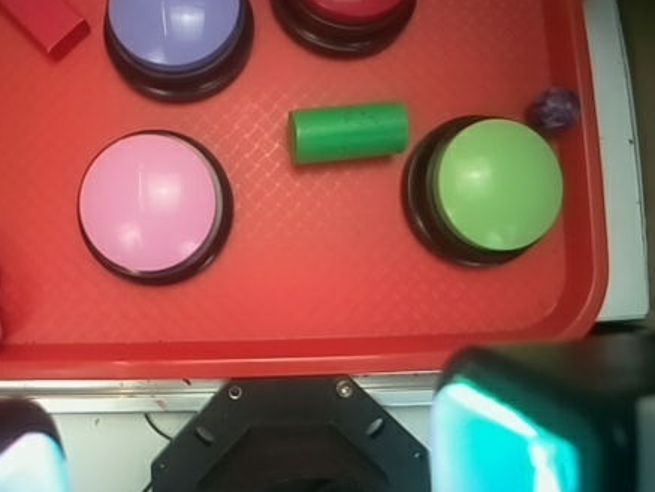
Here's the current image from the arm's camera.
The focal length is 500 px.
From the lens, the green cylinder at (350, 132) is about 27 centimeters away.
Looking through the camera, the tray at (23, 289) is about 26 centimeters away.
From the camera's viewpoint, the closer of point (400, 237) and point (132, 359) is point (132, 359).
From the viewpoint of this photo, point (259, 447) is 24 centimeters away.
